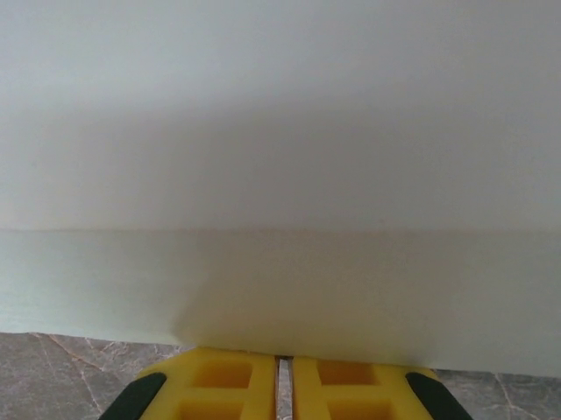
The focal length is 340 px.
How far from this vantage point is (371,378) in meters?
0.068

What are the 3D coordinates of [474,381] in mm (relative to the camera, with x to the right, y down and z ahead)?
(48, 44, 85)

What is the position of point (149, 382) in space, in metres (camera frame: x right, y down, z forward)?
(-0.024, 0.031, 0.060)

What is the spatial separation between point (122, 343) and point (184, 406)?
60mm

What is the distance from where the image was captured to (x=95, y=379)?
112mm

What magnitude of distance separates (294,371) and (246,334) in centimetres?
1.2

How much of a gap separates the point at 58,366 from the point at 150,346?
0.037 m

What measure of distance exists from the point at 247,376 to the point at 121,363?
63 mm

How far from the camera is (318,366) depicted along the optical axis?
0.221ft

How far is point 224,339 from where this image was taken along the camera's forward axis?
0.071 m

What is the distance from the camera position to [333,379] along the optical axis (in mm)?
70

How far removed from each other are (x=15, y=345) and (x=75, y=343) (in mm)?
25

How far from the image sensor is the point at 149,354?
0.344ft

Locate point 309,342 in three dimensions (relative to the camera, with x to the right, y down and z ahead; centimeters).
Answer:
(0.5, 2.8, 7.0)

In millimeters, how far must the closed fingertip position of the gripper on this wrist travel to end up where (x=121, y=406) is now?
47

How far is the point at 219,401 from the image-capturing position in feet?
0.187

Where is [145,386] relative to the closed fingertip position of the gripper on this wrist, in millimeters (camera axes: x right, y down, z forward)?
(-25, -4, -34)

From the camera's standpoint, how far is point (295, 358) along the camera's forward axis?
0.231ft

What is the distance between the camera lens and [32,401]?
120 mm
